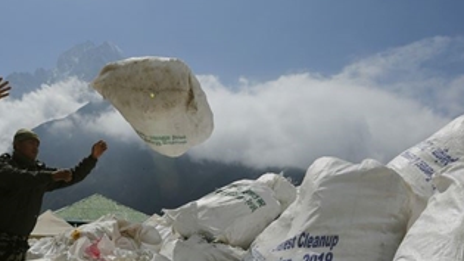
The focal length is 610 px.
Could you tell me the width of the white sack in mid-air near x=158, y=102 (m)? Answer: I'd estimate 0.46m.
